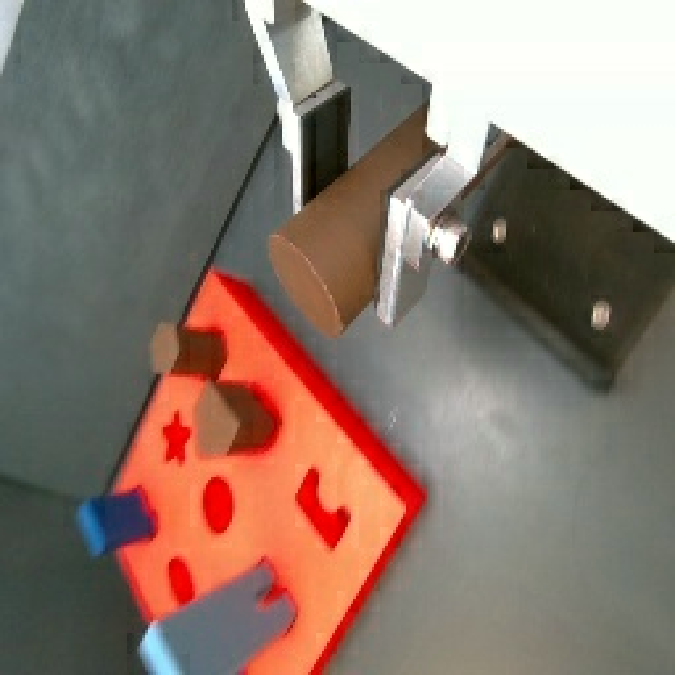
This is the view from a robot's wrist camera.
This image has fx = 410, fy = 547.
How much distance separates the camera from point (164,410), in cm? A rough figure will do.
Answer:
I'd say 39 cm.
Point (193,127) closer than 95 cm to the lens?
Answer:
yes
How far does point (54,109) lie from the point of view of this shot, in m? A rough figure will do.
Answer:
Maybe 0.37 m.
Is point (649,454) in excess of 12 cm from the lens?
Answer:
yes
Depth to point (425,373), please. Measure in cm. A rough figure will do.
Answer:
Its depth is about 32 cm.
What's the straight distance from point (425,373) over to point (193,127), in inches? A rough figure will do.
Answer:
Somewhere around 11 in.
